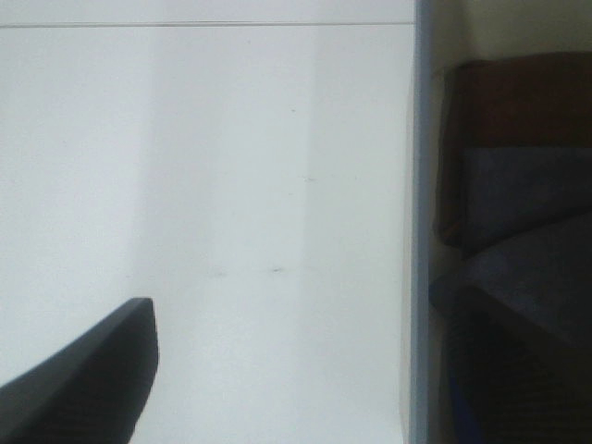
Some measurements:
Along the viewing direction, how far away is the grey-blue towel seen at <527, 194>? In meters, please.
0.364 m
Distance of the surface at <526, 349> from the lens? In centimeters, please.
8.7 cm
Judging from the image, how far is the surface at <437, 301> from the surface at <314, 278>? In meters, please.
0.104 m
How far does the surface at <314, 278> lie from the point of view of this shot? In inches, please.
16.0 in
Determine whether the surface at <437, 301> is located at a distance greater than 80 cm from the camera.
No
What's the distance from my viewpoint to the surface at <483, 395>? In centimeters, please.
10.2 cm
